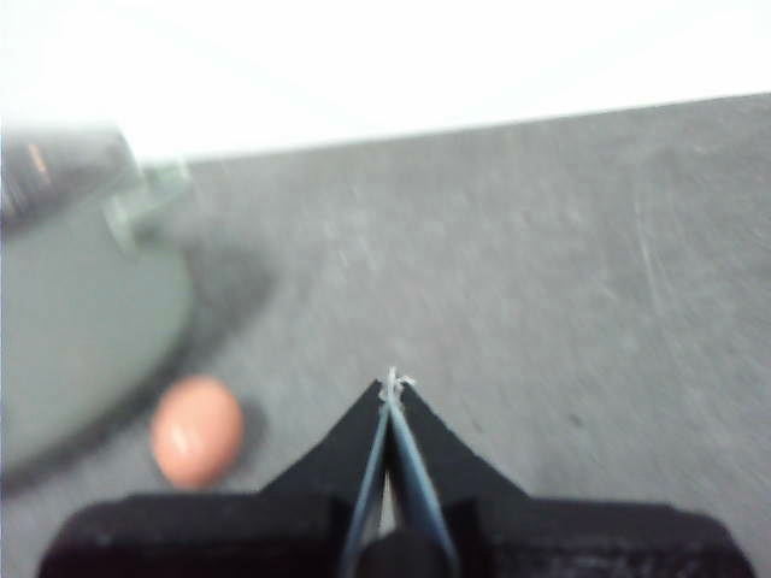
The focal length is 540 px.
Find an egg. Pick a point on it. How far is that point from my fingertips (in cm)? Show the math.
Where the fingertips would meet: at (394, 392), depth ≈ 13.4 cm
Egg: at (196, 431), depth ≈ 27.7 cm
Ahead = object depth - fingertip depth = 27.7 - 13.4 = 14.3 cm
Right of the fingertips ≈ -10.1 cm
Down from the fingertips ≈ 4.7 cm
Straight-line distance = sqrt(ahead^2 + right^2 + down^2) = sqrt(14.3^2 + (-10.1)^2 + 4.7^2) = 18.1 cm
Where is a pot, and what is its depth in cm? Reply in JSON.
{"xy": [72, 301], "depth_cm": 28.6}
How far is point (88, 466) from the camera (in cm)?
31.3
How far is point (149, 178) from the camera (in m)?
0.356
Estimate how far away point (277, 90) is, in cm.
71.2
